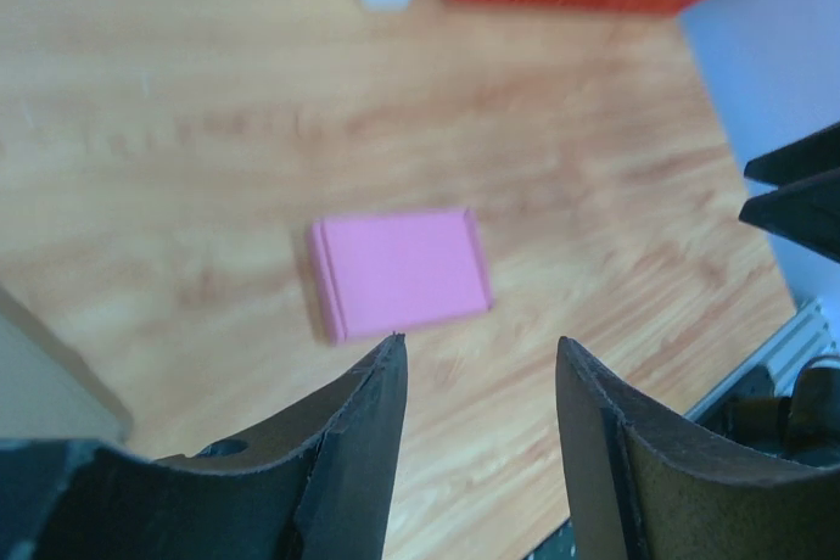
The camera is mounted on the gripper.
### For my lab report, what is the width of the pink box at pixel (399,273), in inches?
Looks like 3.3 in.

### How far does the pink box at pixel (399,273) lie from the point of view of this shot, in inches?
That's 14.8 in.

